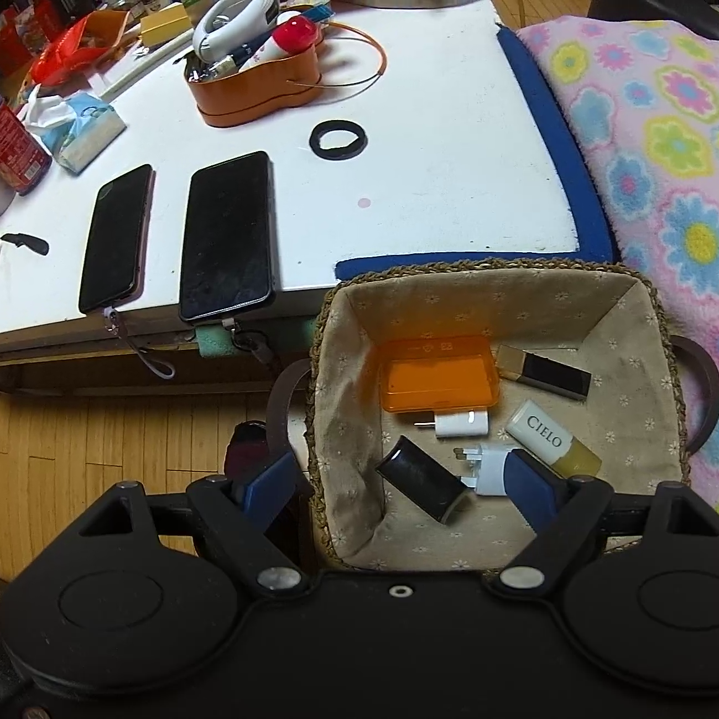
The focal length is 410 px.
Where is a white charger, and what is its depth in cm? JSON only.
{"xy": [462, 425], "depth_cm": 29.7}
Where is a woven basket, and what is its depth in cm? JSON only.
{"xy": [641, 309], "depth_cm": 25.2}
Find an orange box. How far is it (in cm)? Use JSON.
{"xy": [437, 376], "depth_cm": 30.9}
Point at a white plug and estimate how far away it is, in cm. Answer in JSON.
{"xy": [481, 461], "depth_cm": 27.7}
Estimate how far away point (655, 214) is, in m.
0.26
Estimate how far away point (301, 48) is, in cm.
29.6
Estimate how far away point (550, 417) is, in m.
0.30
